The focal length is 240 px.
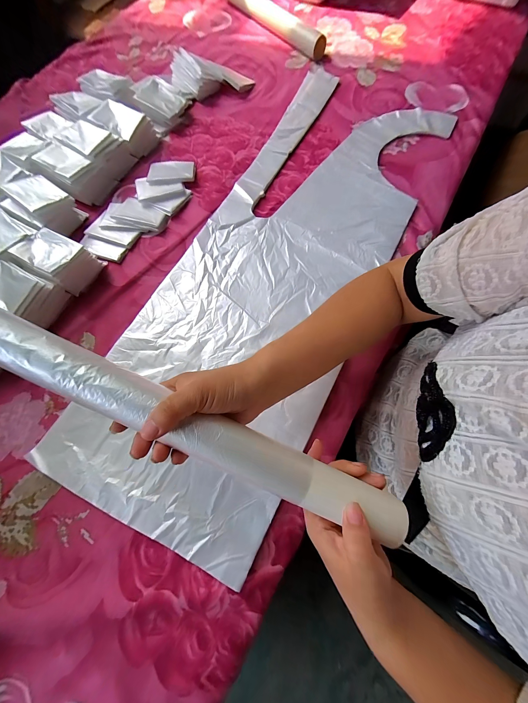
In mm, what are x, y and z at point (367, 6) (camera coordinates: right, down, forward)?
(261, -870, 613)

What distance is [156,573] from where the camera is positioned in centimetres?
27.7

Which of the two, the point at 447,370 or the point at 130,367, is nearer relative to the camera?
the point at 447,370

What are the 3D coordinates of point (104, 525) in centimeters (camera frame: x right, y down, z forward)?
(-19.1, 20.8, 29.2)

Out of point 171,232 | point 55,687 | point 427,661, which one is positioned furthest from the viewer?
point 171,232

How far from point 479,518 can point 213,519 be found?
0.257m

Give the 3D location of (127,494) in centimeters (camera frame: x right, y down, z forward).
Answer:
(-16.4, 17.2, 29.4)

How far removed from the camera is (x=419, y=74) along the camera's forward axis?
0.527 m

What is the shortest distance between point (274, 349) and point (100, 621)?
34.4 cm

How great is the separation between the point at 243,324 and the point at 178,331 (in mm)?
97

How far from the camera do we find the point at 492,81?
521 millimetres

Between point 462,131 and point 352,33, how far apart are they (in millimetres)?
384

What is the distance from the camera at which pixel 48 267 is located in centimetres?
34.2

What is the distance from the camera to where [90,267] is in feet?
1.246

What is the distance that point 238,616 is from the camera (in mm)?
270

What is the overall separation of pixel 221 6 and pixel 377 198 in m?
0.684

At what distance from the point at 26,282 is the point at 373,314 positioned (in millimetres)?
456

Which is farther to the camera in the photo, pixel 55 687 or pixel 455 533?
pixel 55 687

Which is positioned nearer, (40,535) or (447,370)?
(447,370)

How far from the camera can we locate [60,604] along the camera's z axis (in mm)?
265

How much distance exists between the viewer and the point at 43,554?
0.283 m

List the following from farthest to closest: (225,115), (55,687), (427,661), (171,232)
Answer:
(225,115) > (171,232) > (55,687) > (427,661)

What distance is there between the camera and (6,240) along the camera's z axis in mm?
353
